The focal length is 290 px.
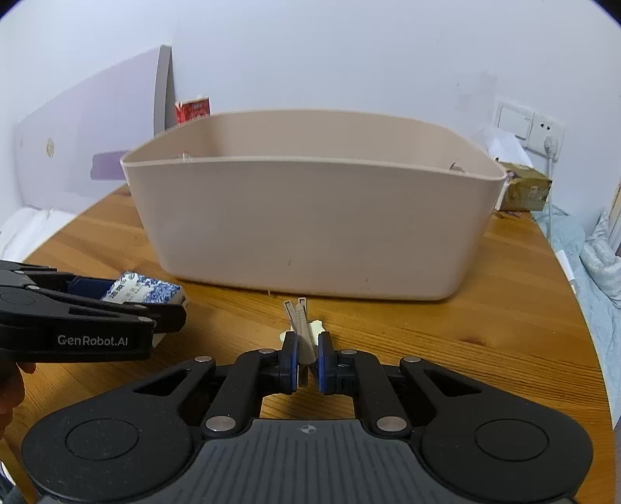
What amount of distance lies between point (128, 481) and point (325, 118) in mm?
362

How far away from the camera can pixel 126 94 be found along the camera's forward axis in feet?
1.960

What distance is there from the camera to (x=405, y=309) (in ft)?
0.757

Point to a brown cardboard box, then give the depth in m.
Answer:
(524,188), 0.355 m

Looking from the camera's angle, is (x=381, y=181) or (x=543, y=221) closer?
(x=381, y=181)

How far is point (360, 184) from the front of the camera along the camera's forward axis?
0.510 ft

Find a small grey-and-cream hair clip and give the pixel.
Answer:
(301, 324)

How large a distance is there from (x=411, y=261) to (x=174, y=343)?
187mm

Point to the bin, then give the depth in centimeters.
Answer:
[311,229], 18.2 centimeters

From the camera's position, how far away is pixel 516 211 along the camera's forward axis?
0.388 metres

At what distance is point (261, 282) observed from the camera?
0.739 feet

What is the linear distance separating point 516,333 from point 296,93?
0.615 metres

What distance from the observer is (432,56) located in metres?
0.413

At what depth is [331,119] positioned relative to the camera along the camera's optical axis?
313 millimetres

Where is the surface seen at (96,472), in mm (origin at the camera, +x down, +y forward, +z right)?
(37, 33, -39)

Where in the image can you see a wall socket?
(530,126)

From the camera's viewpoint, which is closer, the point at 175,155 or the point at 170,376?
the point at 170,376

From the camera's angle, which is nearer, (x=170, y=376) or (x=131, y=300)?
(x=170, y=376)

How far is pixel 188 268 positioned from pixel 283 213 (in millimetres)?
106

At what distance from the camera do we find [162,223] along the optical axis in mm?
198

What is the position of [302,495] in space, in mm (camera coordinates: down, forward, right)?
(37, 38, -1)
